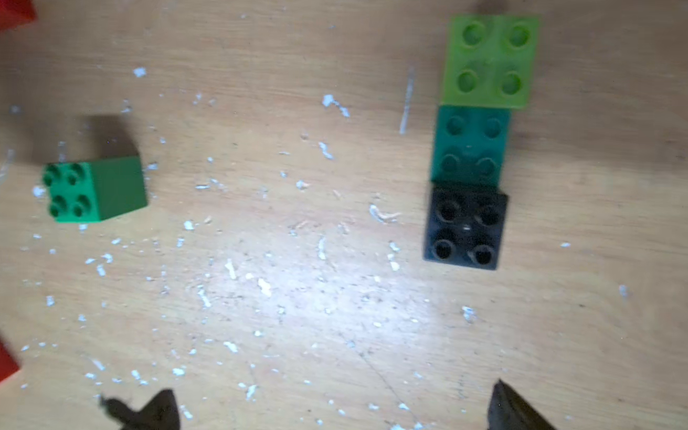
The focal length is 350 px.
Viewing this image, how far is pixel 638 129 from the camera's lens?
167 mm

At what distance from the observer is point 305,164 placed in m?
0.196

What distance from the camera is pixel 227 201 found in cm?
21.0

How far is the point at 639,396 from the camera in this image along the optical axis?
195mm

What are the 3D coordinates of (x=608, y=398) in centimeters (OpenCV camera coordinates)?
(14.0, 9.1, 19.8)

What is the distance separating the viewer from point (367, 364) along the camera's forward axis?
218 millimetres

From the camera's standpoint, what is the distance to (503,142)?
0.524 feet

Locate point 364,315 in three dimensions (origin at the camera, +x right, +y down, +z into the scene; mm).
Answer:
(12, 55, 211)

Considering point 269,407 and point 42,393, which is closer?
point 269,407

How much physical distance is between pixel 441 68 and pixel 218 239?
0.156 meters

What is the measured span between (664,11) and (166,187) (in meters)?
0.263

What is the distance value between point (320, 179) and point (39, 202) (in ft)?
0.669

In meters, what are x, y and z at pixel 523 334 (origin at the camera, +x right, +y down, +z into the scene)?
(0.096, 0.060, 0.198)

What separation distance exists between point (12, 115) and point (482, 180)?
0.969ft

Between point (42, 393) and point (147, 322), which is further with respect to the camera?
point (42, 393)

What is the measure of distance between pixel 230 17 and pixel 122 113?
8.9 centimetres

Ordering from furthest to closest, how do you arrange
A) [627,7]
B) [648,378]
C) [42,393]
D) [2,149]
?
[42,393] > [2,149] > [648,378] > [627,7]

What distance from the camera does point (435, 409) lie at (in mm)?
216

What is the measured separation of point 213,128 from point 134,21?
0.239 feet

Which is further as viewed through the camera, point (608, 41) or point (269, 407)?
point (269, 407)

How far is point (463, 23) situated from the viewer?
13.3cm

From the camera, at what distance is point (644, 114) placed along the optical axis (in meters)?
0.166

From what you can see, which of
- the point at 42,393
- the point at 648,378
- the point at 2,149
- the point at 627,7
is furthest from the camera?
the point at 42,393
